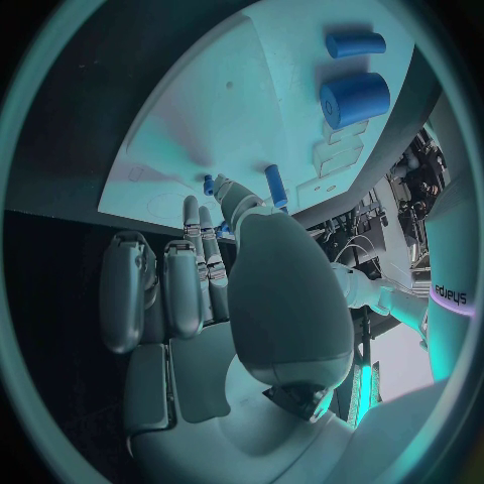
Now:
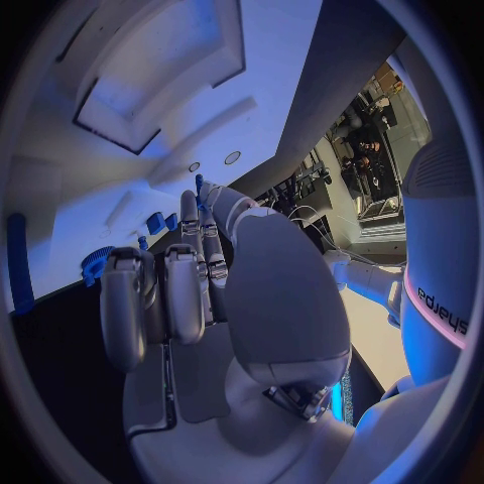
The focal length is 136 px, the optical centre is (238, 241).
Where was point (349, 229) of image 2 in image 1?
[400, 279]
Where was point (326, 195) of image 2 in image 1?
[381, 235]
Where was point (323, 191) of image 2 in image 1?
[378, 230]
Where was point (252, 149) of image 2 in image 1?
[339, 185]
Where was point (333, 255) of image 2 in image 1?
[381, 282]
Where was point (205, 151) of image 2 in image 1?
[324, 182]
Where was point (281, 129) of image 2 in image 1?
[355, 176]
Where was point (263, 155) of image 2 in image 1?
[341, 190]
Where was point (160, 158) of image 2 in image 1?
[309, 179]
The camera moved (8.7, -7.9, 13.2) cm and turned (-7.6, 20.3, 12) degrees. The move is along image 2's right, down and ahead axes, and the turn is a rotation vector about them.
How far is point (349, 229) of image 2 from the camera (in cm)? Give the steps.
Same point in image 1: (400, 279)
Lens distortion: too large to triangulate
Estimated depth: about 276.2 cm
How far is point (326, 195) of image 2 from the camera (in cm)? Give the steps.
Same point in image 1: (381, 235)
Lens distortion: too large to triangulate
Estimated depth: about 133.5 cm
